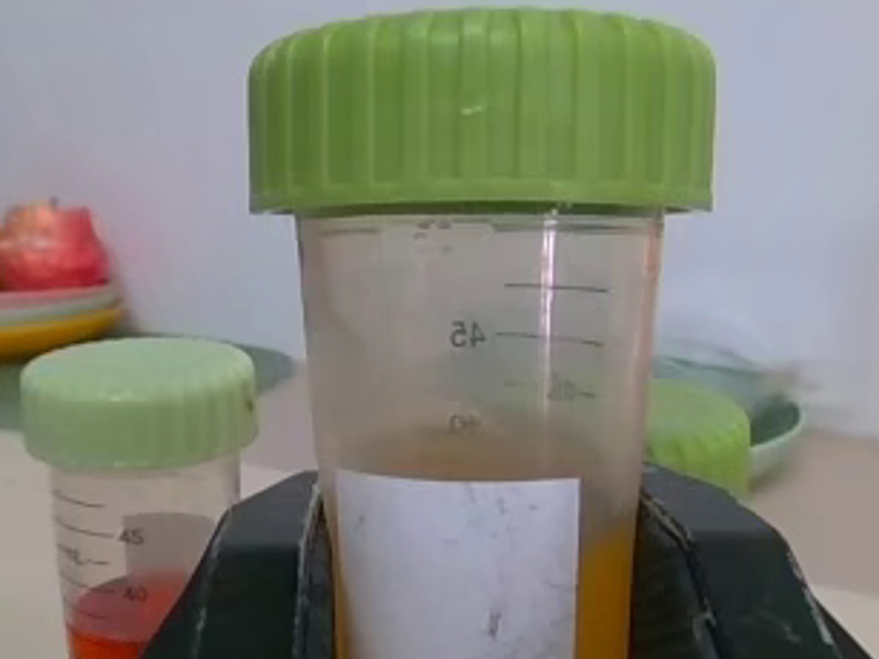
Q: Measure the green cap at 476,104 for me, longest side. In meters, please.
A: ~0.03 meters
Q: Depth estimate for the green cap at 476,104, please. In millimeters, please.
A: ~71 millimeters
